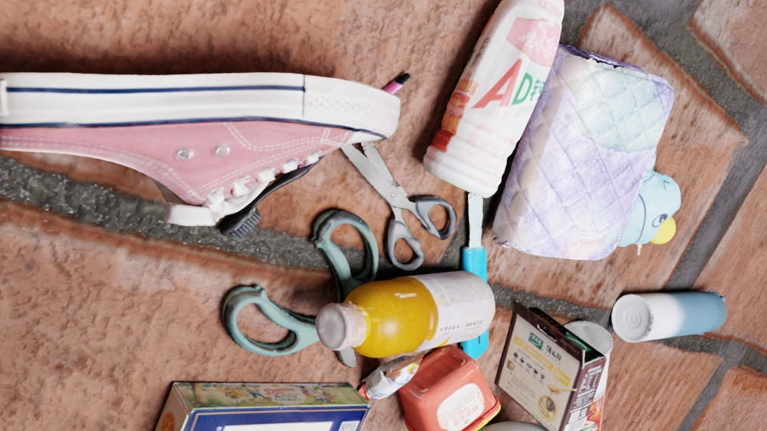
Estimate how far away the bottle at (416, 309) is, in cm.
62.3
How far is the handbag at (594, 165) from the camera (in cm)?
68.0
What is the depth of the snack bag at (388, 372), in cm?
67.2
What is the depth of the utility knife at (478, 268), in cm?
71.7
